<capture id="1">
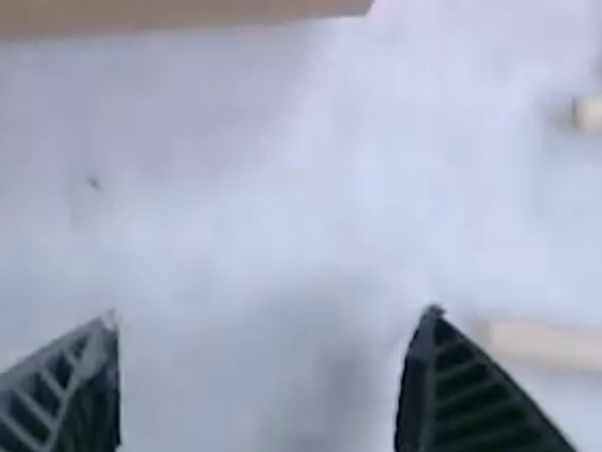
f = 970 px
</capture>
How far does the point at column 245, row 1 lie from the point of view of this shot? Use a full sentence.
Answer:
The point at column 245, row 1 has a depth from the camera of 10.6 centimeters.
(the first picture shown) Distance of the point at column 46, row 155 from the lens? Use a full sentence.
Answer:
The estimated depth of the point at column 46, row 155 from the camera is 15.4 centimeters.
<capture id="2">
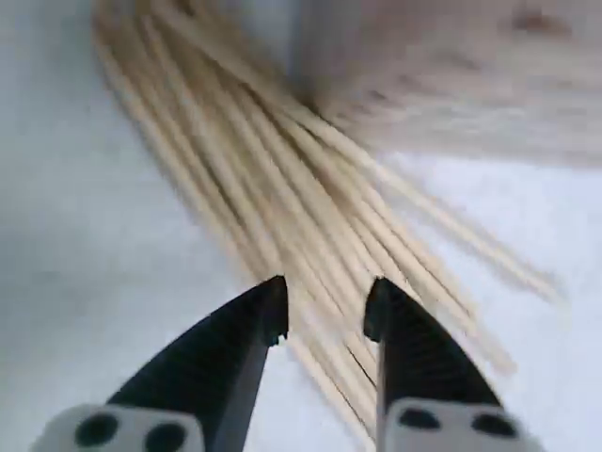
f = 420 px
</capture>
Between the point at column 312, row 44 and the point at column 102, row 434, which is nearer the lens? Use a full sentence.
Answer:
Of the point at column 102, row 434 and the point at column 312, row 44, the lower depth value goes to the point at column 102, row 434.
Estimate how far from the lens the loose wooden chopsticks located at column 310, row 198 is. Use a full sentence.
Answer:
The loose wooden chopsticks located at column 310, row 198 lies at roughly 15.5 centimeters from the camera.
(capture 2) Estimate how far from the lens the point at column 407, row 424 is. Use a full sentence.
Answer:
The point at column 407, row 424 is at a depth of 7.5 centimeters.
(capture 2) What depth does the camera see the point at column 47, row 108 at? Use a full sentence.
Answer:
The point at column 47, row 108 appears at a camera distance of 14.4 centimeters.
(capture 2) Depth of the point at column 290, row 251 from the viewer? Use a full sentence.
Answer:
From the lens, the point at column 290, row 251 is about 15.7 centimeters away.
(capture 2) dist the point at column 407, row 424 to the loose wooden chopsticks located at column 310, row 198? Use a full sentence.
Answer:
The 3D distance between the point at column 407, row 424 and the loose wooden chopsticks located at column 310, row 198 comes to 9.4 centimeters.
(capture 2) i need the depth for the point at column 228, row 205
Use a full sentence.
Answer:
Relative to the camera, the point at column 228, row 205 sits at a depth of 15.3 centimeters.
